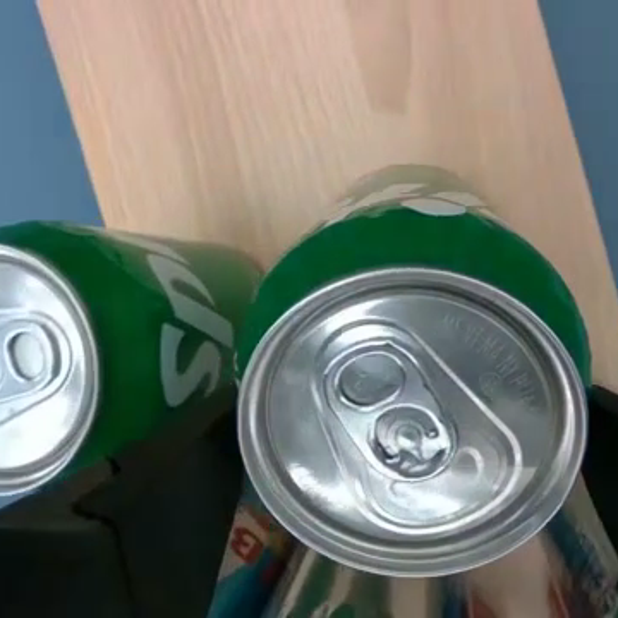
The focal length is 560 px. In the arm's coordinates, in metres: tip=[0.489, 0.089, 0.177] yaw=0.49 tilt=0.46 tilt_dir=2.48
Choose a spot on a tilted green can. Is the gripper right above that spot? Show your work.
Tilted green can: pixel (405, 412)
Where the gripper would land: (411, 411)
Offset right in the picture: about 0.002 m
Offset up in the picture: about 0.001 m
Picture right, in the arm's axes = (cos(yaw), sin(yaw)) = (cos(0.49), sin(0.49)) = (0.882, 0.471)
Picture up, in the arm's axes = (-sin(yaw), cos(yaw)) = (-0.471, 0.882)
Move = offset right * picture right + offset up * picture up = 0.002 * (0.882, 0.471) + 0.001 * (-0.471, 0.882) = (0.001, 0.002) m
Goal = tip + move = (0.489, 0.089) + (0.001, 0.002) = (0.490, 0.091) m
Length of the move = sqrt(0.001^2 + 0.002^2) = 0.002 m
Lined up (within 0.02 m)? 0.002 < 0.02, so yes
